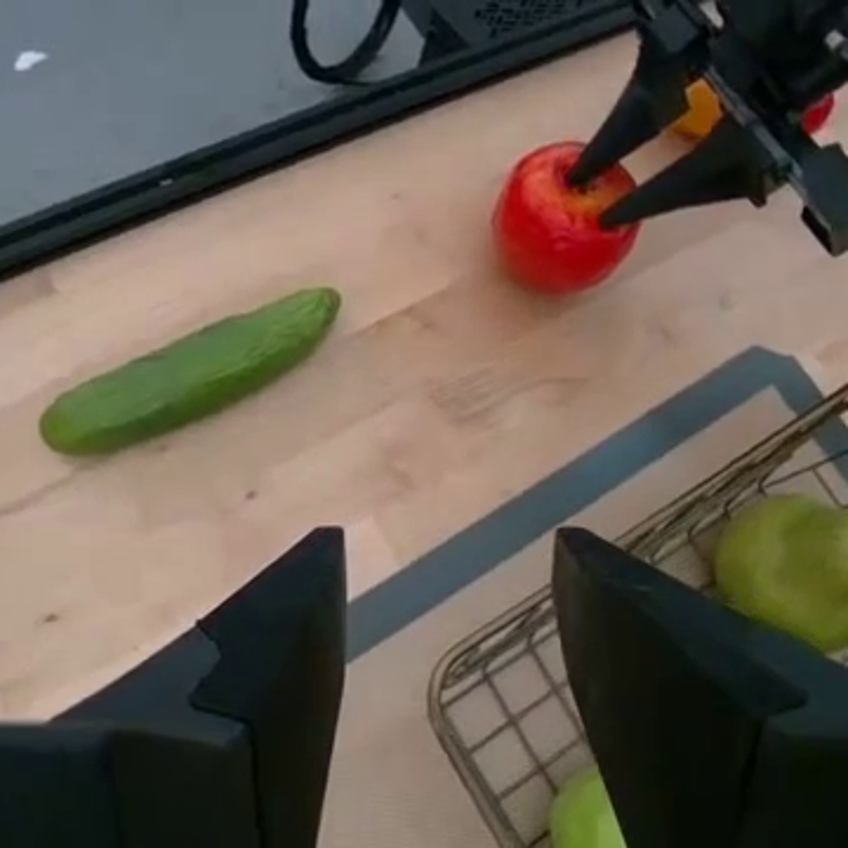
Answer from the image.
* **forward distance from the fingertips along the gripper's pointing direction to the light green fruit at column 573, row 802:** 164 mm
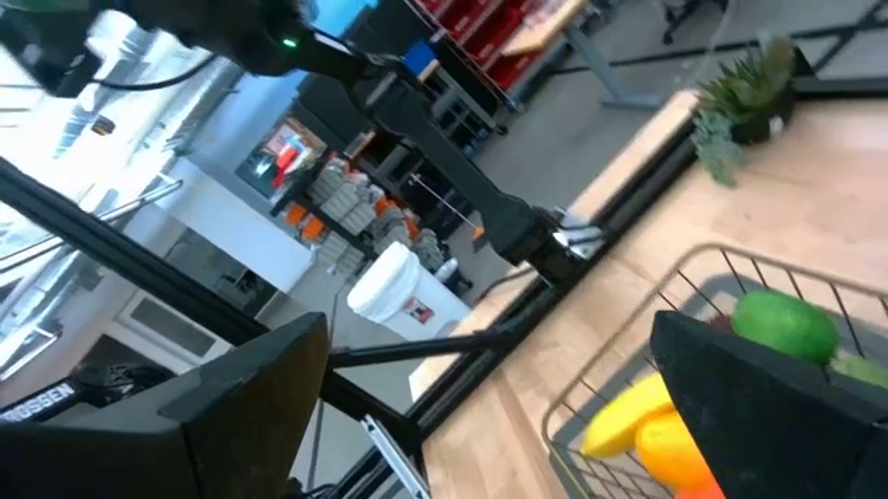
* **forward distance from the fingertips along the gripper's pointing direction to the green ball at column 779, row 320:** 167 mm
